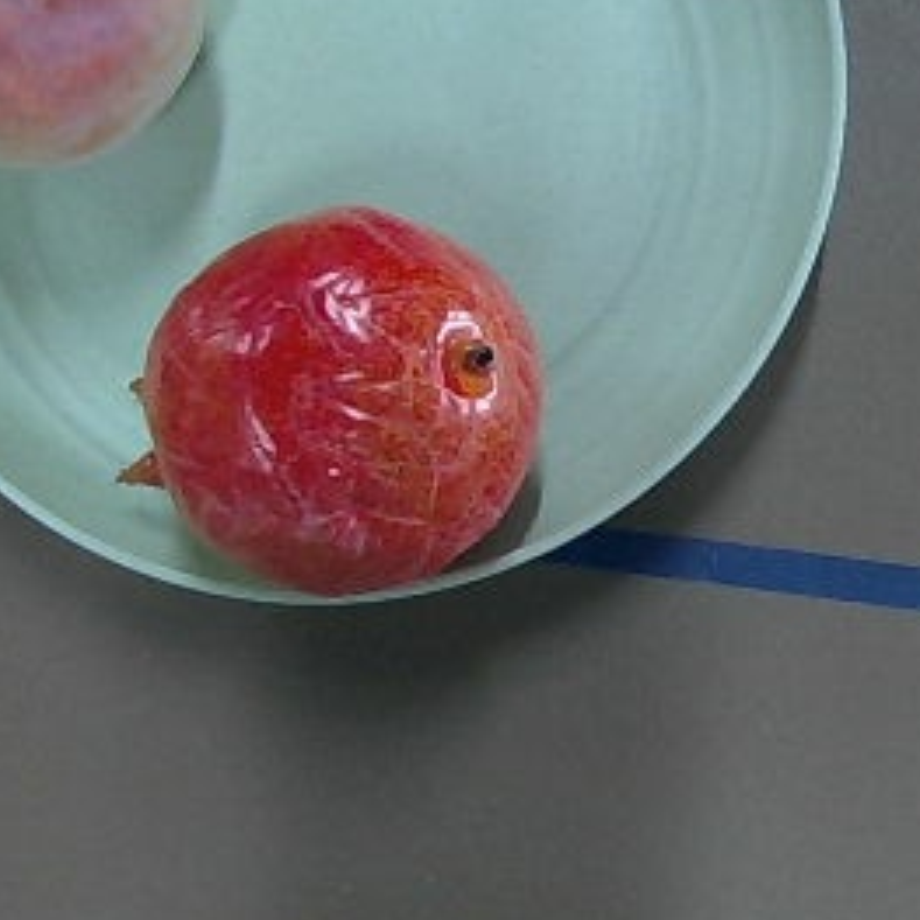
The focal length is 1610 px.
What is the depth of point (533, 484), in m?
0.367
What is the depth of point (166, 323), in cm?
32.1
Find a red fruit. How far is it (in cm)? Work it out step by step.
Pixel: (337, 390)
Edges: (168, 312), (519, 487)
Size in pixels = sqrt((519 - 168)^2 + (487 - 312)^2) = 392 px
Real size: about 7.7 cm
Depth = focal length * real size / size in pixels = 1610 * 7.7 / 392 = 31.6 cm
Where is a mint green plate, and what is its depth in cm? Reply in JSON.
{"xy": [526, 5], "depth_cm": 38.8}
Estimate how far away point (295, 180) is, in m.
0.386
